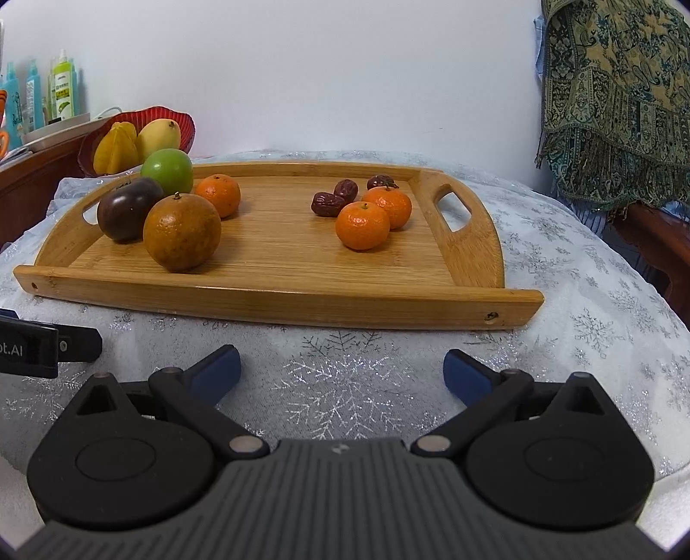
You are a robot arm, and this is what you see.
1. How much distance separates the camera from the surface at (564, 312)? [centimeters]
19.0 cm
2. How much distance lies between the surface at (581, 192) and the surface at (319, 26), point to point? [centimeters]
61.3 cm
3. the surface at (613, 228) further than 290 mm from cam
yep
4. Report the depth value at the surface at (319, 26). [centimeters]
50.3 cm
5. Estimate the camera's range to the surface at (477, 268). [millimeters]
188 mm
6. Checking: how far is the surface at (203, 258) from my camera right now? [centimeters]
19.2 cm
